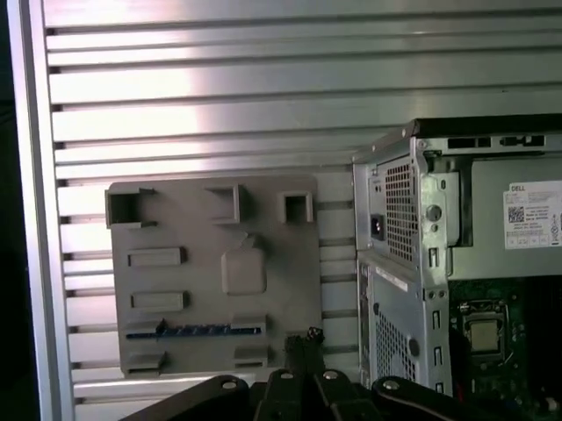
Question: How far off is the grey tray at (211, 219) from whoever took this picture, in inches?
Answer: about 14 in

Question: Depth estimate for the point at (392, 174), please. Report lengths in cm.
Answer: about 29 cm

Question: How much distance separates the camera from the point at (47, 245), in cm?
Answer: about 37 cm

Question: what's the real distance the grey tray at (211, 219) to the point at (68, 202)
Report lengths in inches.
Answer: about 6 in

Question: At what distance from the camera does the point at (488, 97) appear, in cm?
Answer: about 38 cm

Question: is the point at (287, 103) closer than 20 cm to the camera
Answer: no

